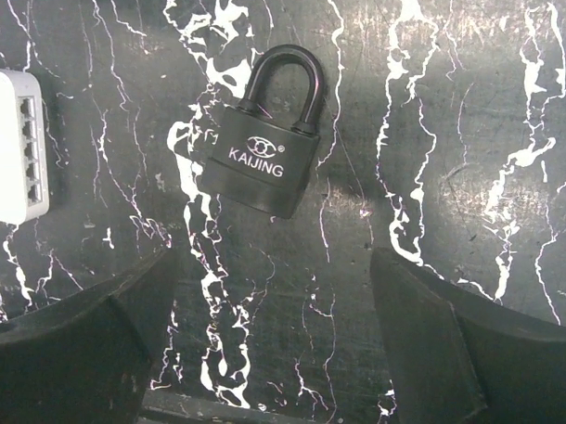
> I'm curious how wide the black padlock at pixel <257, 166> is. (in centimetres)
5.3 centimetres.
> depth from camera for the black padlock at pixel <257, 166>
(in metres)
0.218 metres.
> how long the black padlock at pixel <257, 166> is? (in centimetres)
8.8 centimetres.
